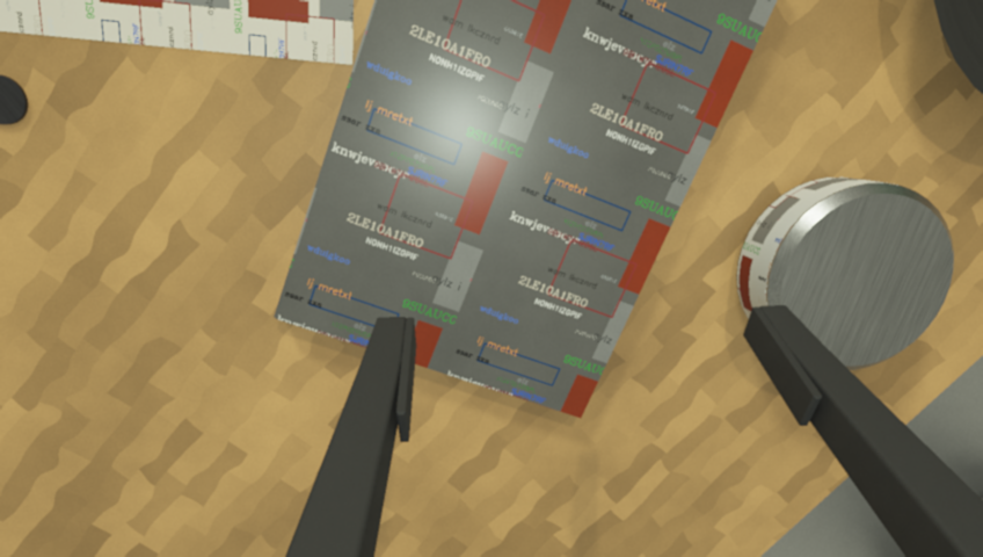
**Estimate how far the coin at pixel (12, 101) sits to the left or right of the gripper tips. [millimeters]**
I'd say 210 millimeters left.

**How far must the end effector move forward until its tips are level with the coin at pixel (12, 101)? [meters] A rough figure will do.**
Approx. 0.13 meters.

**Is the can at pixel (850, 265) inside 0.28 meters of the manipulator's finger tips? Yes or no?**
Yes

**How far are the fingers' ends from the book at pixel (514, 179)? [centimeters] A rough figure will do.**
I'd put it at 11 centimeters.

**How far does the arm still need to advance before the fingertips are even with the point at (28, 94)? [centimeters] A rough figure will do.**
Looks like 13 centimeters.

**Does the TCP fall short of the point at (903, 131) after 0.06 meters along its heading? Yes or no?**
Yes

